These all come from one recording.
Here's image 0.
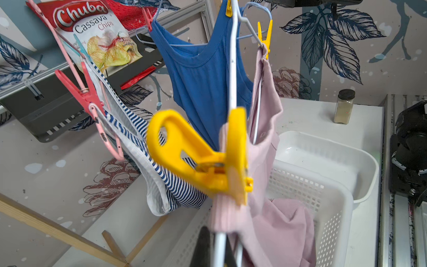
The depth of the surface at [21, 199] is 47.2 cm.
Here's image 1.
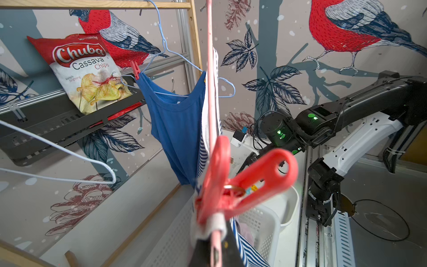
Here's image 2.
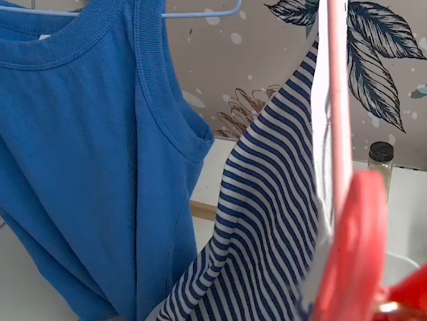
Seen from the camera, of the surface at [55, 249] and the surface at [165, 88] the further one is the surface at [55, 249].
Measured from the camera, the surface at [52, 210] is 49.4 cm away.
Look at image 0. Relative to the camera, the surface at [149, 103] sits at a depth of 75.4 cm.
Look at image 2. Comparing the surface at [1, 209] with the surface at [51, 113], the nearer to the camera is the surface at [51, 113].
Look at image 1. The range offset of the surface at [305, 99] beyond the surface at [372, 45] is 19.2 cm.
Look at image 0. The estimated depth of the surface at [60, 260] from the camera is 51.6 cm.
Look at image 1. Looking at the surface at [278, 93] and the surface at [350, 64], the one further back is the surface at [278, 93].
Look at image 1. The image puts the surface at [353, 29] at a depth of 53.0 cm.
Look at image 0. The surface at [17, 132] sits 44.5 cm from the camera.
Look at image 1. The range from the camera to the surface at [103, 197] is 66.5 cm.
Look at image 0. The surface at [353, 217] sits 41.0 cm from the camera.
